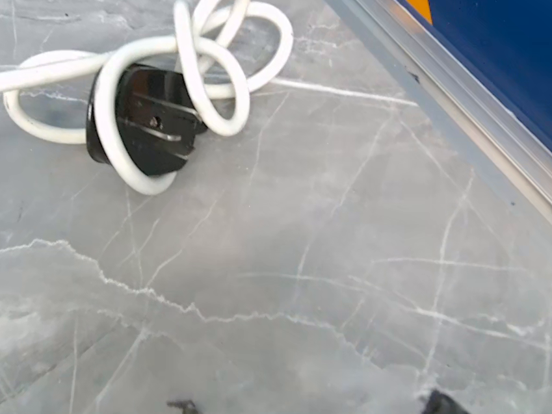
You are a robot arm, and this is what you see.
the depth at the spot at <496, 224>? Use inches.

8.1 inches

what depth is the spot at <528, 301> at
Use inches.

7.6 inches

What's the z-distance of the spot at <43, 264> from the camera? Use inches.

6.8 inches

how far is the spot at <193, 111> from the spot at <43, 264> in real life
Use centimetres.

8.7 centimetres

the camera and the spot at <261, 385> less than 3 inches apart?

Nope

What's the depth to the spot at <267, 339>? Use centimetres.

17.4 centimetres

